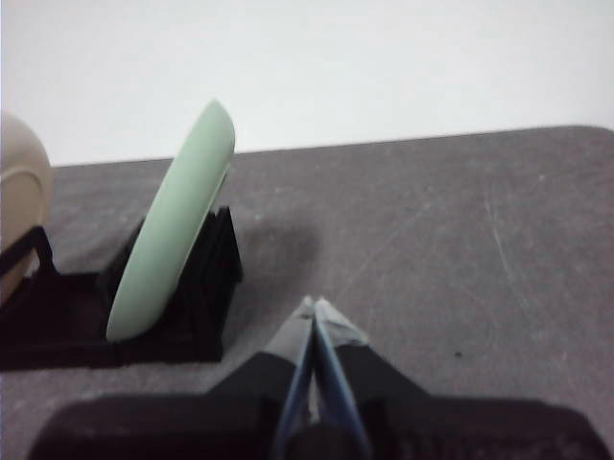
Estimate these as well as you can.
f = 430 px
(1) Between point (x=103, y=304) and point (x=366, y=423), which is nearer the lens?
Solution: Point (x=366, y=423).
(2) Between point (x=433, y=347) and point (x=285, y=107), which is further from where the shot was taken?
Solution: Point (x=285, y=107).
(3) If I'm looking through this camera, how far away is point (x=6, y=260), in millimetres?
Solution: Approximately 355 mm.
